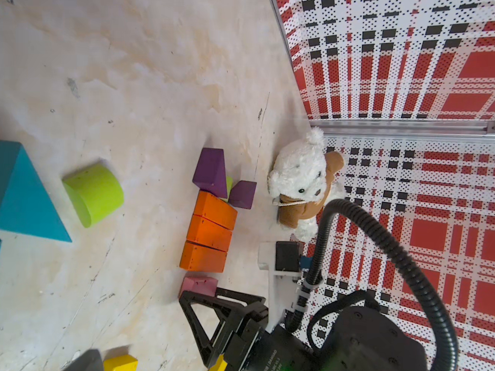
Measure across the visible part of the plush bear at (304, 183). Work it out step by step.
Physical size: about 17.4 cm
Opposite edges: (278, 220), (326, 153)
Apparent size = sqrt((326 - 278)^2 + (220 - 153)^2) = 82 px
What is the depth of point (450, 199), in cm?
64.6
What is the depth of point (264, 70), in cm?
42.0
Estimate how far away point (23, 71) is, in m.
0.144
